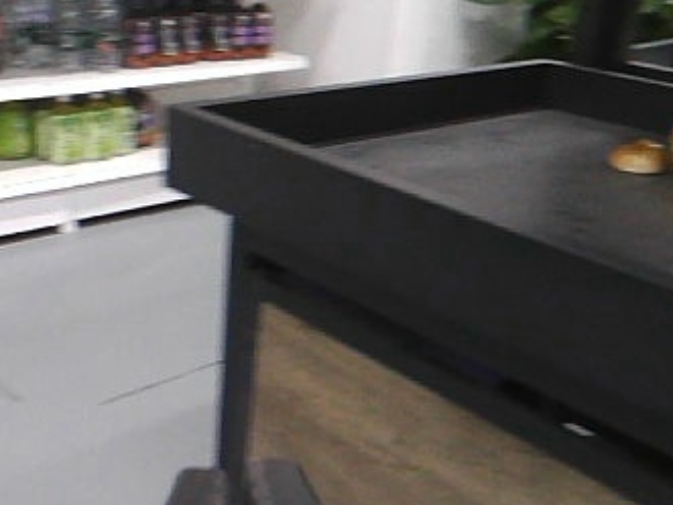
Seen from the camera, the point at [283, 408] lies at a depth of 1.21 m.
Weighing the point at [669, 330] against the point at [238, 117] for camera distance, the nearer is the point at [669, 330].
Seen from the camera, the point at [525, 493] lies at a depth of 0.95 m.
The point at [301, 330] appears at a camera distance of 1.15 m.
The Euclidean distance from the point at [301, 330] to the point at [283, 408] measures 0.11 m.
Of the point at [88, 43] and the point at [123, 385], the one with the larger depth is the point at [88, 43].
